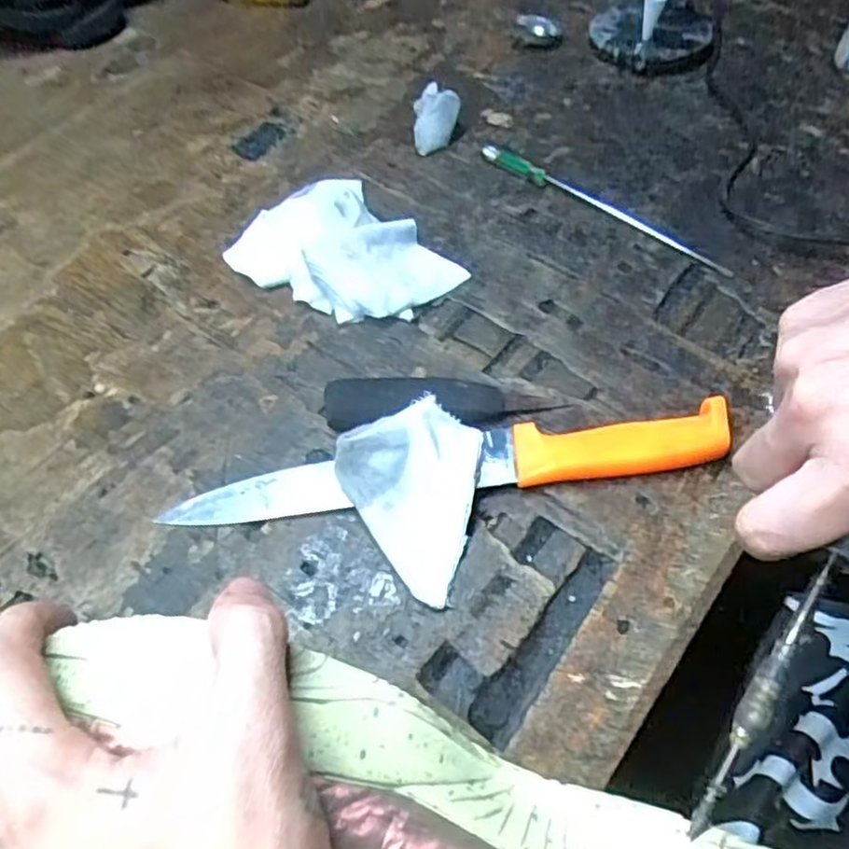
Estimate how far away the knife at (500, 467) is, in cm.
35.3
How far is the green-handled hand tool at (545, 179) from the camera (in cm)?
46.3
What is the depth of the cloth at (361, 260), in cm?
43.5
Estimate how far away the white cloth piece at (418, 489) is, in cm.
33.8
